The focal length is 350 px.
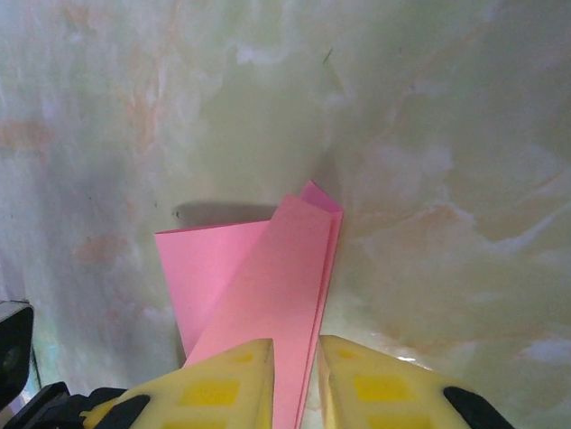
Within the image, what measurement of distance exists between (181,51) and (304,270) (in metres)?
0.091

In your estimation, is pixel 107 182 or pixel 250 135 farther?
pixel 107 182

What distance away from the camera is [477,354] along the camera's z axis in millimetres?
82

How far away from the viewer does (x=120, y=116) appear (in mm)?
167

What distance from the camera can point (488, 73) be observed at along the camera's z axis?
0.228 feet

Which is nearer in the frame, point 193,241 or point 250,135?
point 250,135

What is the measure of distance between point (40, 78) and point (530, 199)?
0.269m

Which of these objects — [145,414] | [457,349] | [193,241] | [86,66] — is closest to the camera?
[145,414]

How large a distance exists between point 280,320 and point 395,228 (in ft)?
0.179

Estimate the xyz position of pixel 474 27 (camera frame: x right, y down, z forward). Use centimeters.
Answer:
(3.8, -3.7, 6.9)

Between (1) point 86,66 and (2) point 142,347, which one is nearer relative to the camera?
(1) point 86,66

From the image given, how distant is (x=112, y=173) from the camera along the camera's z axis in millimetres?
184

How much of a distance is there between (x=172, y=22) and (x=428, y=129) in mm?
103

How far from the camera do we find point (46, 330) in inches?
13.60

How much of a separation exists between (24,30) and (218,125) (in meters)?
0.192

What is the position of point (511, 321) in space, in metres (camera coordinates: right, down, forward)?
(0.049, 0.024, 0.076)

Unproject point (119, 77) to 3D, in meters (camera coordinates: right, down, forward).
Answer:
(-0.076, -0.063, 0.160)

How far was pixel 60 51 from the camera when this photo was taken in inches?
7.67

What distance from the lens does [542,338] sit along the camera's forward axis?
0.073 m

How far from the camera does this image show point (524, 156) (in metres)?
0.068

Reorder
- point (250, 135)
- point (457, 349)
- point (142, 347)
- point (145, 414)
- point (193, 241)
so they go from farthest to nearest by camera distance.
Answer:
1. point (142, 347)
2. point (193, 241)
3. point (250, 135)
4. point (457, 349)
5. point (145, 414)

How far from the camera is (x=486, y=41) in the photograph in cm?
6.9
